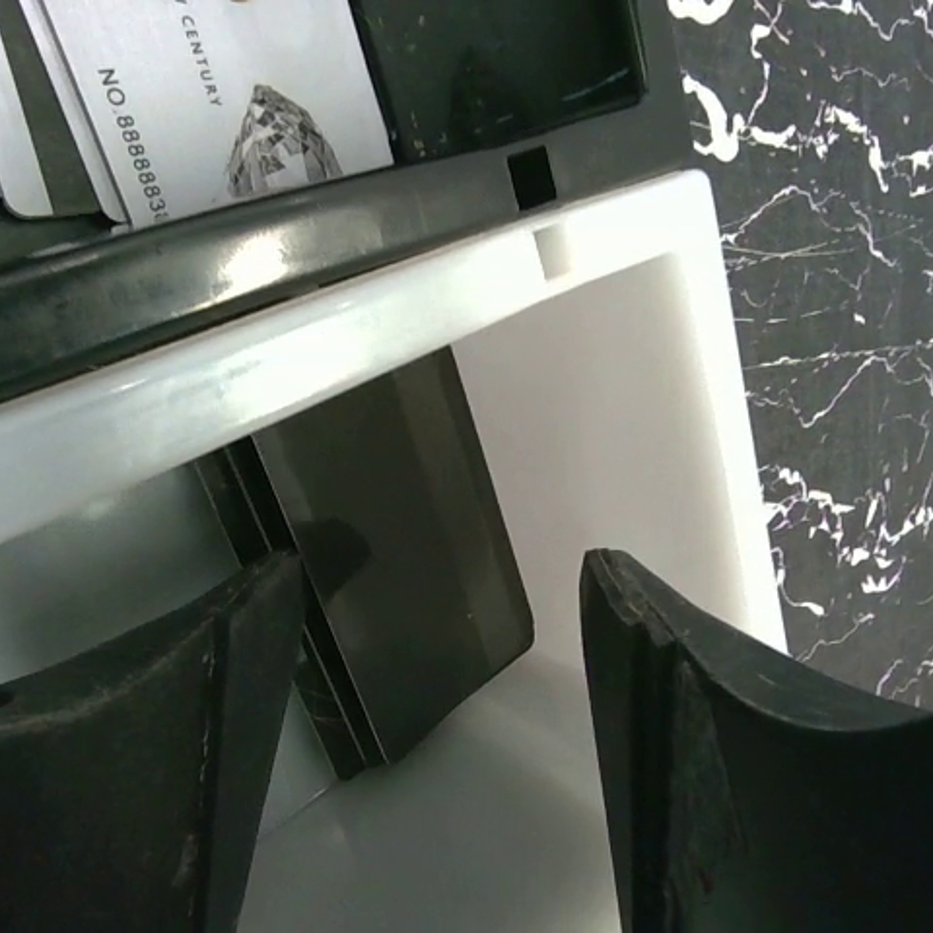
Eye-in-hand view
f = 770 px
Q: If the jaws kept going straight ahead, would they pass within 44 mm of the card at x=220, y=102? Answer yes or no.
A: no
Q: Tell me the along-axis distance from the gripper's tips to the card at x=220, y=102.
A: Something like 5.3 cm.
